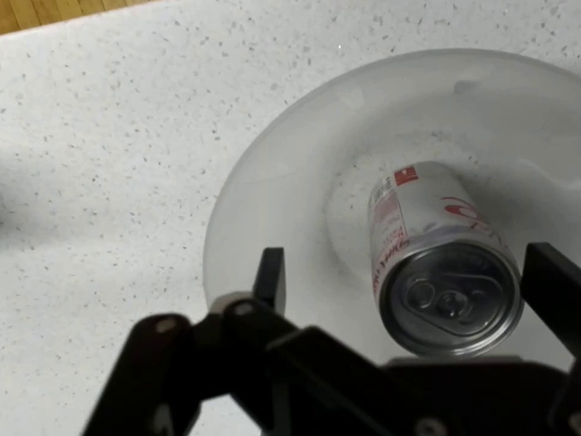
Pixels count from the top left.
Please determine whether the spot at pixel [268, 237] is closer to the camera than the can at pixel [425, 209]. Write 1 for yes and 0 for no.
0

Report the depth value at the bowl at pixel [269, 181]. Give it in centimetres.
It's about 20.2 cm away.

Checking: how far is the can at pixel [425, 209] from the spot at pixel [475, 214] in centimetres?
Estimated: 2.2 cm.

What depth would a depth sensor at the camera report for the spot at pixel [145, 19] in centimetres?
It's 24.8 cm away.

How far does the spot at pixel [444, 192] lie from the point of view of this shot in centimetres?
About 20.6 cm.

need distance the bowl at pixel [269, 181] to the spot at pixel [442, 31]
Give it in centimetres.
12.3 cm

